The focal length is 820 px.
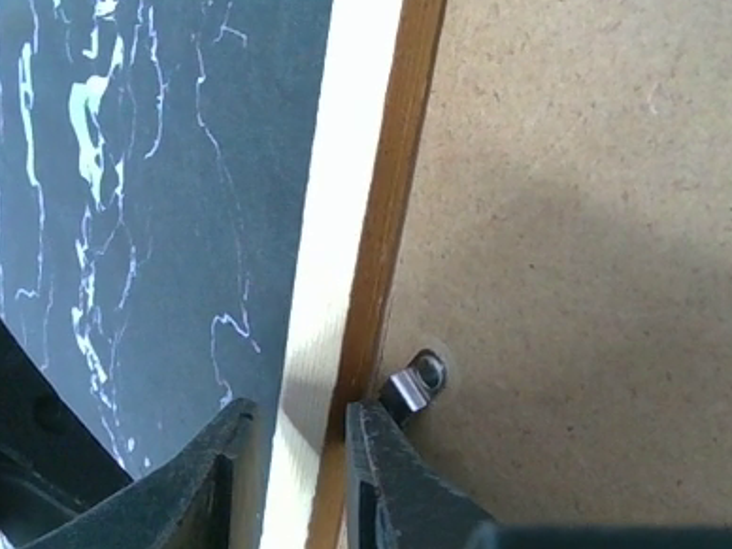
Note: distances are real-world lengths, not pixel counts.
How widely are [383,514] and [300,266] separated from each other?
0.214 ft

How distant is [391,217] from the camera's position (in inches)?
5.28

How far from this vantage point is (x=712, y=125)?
9.4 centimetres

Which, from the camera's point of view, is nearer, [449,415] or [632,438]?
[632,438]

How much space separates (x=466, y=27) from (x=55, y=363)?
257 mm

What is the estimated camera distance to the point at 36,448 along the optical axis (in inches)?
6.36

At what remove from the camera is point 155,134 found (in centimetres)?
22.0

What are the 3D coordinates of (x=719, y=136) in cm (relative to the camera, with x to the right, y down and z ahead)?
(4.0, -1.5, 9.3)

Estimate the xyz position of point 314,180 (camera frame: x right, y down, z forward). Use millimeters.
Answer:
(-9, -16, 140)

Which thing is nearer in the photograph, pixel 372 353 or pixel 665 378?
pixel 665 378

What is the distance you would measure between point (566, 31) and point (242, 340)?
0.122 meters

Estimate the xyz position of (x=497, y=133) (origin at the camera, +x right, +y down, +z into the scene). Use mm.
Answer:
(18, -20, 117)

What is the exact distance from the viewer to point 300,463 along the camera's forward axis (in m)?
0.159

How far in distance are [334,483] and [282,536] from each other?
0.021 meters

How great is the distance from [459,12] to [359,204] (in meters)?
0.033

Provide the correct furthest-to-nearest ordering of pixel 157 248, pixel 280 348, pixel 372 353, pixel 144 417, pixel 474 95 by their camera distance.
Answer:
pixel 144 417, pixel 157 248, pixel 280 348, pixel 372 353, pixel 474 95

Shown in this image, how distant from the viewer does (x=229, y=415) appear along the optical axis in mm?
130

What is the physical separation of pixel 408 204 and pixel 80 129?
162 millimetres

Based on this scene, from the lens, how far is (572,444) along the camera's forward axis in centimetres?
11.7

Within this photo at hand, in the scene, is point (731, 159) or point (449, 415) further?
point (449, 415)

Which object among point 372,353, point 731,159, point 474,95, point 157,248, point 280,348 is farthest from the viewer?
point 157,248

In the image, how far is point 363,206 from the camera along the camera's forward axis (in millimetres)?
132

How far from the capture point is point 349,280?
13.8 centimetres
